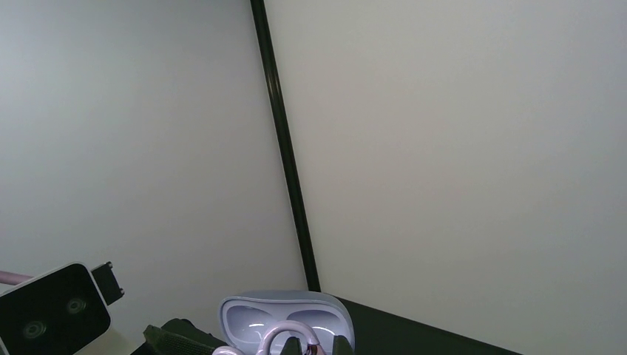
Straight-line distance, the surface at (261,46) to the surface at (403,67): 44 cm.
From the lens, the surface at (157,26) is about 72 cm away.
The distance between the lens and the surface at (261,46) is 91 cm.
